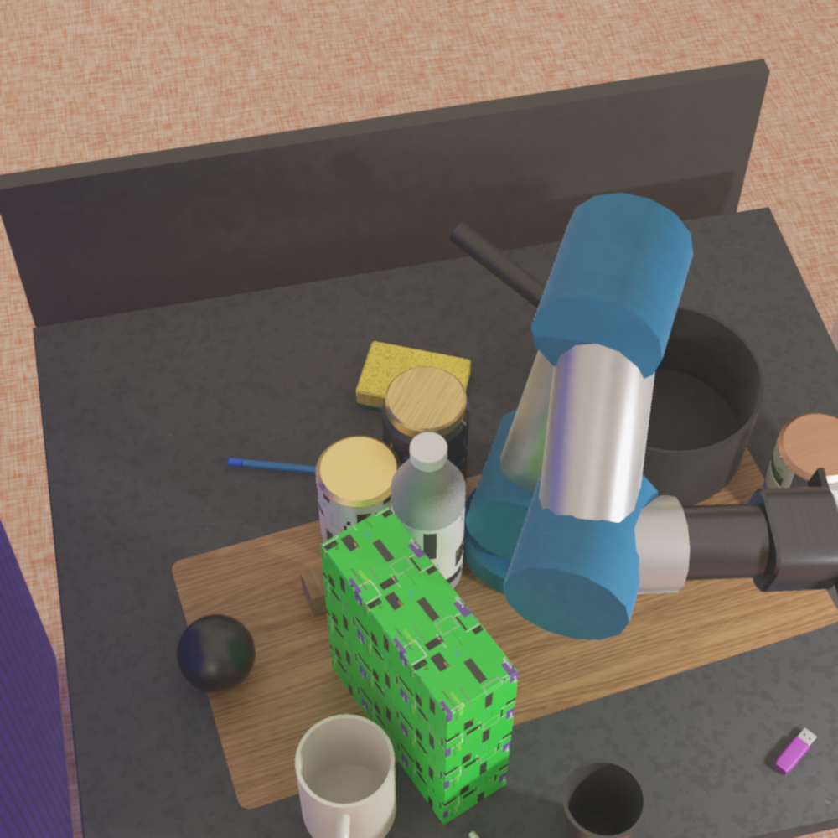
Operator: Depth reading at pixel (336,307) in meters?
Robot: 1.62 m
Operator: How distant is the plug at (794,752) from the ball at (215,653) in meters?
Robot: 0.49 m
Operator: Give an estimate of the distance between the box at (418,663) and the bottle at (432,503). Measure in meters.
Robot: 0.19 m
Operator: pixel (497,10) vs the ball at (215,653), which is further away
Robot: Pixel (497,10)
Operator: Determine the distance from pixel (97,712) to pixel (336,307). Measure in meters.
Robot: 0.49 m
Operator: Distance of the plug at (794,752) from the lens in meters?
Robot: 1.32 m
